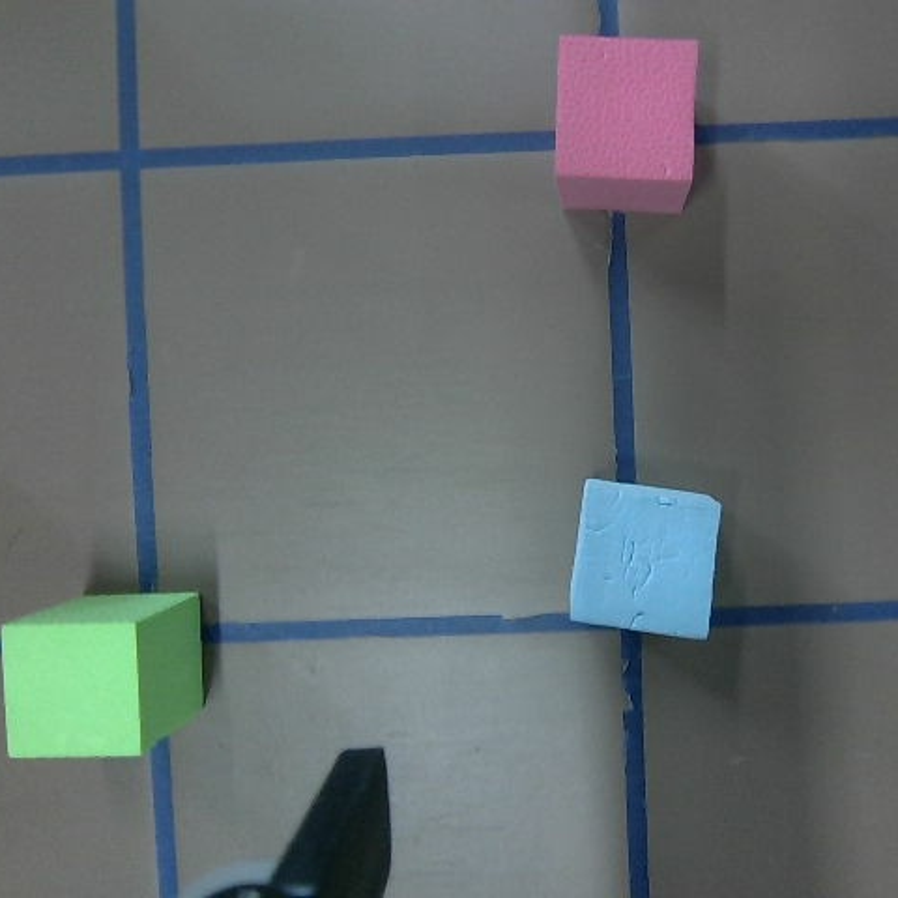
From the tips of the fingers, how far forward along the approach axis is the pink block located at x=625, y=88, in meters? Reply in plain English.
Projected onto the approach axis, the distance from the fingertips to the pink block located at x=625, y=88 comes to 0.226 m.

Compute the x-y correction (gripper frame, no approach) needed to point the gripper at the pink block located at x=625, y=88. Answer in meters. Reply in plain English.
The sideways and vertical offset from the gripper's axis to the pink block located at x=625, y=88 is 0.005 m to the right and 0.186 m up.

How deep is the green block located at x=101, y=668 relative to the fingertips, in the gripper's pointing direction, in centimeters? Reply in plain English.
Along the gripper's pointing direction, the green block located at x=101, y=668 lies ahead of the fingertips by 20.7 cm.

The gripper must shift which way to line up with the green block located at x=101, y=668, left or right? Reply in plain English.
The lateral correction needed for the green block located at x=101, y=668 is to the left.

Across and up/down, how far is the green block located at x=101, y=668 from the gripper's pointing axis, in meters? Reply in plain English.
To line the gripper up with the green block located at x=101, y=668 in its own frame, it should move 0.221 m to the left and 0.060 m down.

